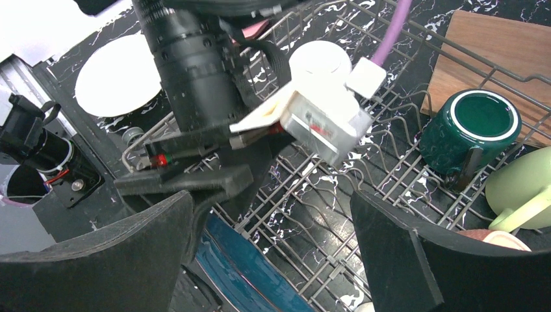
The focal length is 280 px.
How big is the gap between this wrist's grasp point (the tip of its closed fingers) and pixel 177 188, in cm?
5.5

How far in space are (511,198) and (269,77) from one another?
1.259 feet

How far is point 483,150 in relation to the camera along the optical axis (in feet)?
1.022

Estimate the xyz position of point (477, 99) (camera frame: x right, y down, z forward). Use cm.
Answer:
(23.8, -7.1, 33.0)

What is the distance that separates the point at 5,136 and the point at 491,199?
2.035ft

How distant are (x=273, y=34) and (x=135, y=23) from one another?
32.3cm

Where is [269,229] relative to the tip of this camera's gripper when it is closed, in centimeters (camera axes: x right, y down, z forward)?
(-0.7, 7.8, 23.9)

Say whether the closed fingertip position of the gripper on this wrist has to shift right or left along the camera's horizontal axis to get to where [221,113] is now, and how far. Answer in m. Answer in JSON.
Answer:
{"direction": "left", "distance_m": 0.034}

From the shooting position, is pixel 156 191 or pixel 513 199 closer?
pixel 156 191

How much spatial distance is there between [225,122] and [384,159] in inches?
11.78

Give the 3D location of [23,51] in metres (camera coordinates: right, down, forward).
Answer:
(-0.558, -0.237, 0.617)

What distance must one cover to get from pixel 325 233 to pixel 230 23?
0.295 metres

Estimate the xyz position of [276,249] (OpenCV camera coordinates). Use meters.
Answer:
(0.001, 0.122, 0.379)

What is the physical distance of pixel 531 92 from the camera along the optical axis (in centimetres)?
40.7

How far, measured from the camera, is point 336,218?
0.387 metres

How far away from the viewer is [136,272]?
0.089 m

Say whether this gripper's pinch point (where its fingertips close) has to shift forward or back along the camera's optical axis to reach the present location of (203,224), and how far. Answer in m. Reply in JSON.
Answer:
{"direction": "forward", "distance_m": 0.039}

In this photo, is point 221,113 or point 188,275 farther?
point 188,275

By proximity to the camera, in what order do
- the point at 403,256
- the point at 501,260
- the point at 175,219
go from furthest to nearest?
the point at 175,219 → the point at 403,256 → the point at 501,260

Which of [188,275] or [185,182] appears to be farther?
[188,275]

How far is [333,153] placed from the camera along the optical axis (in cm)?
14.1

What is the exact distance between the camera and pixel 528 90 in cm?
40.9

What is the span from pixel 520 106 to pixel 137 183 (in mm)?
502

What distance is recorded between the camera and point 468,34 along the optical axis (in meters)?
0.470

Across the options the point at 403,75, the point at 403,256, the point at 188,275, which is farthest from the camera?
the point at 403,75

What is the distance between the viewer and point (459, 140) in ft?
1.049

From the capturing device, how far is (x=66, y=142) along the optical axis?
465 millimetres
